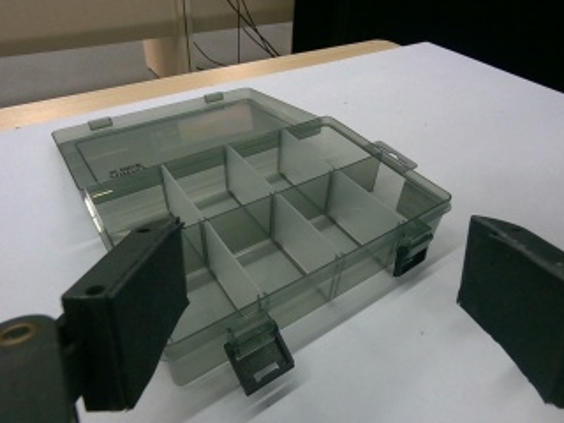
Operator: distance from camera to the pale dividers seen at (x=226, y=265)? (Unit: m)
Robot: 0.208
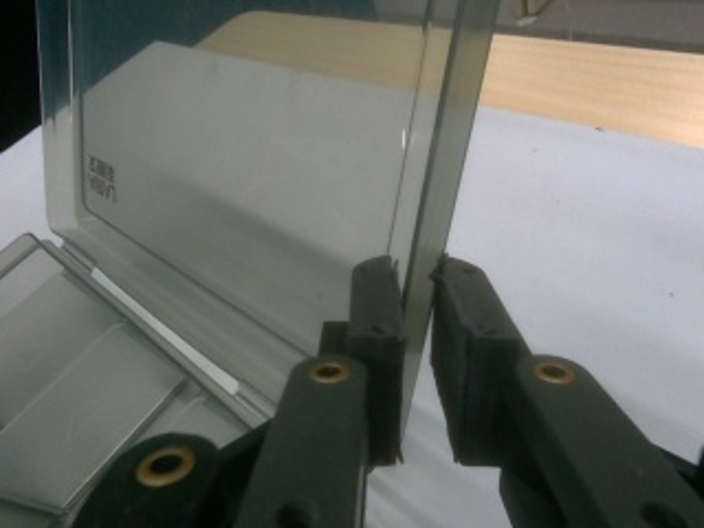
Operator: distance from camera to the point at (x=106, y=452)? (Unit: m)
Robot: 0.172
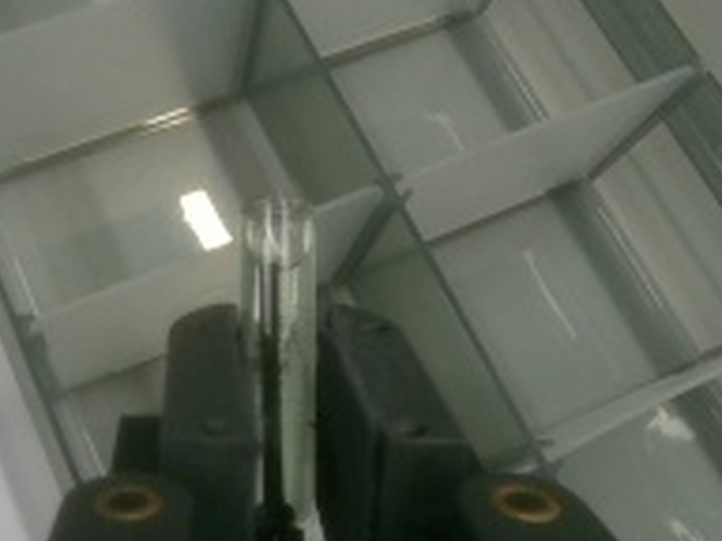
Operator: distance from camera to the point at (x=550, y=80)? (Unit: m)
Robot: 0.205
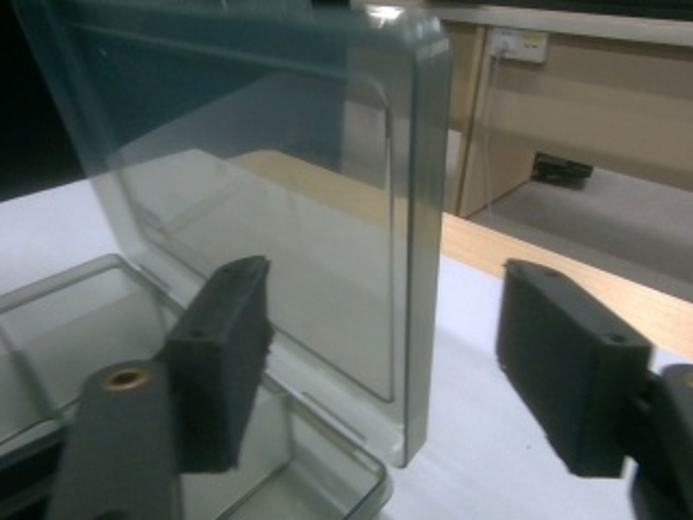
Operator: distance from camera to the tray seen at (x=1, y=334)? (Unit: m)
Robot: 0.211
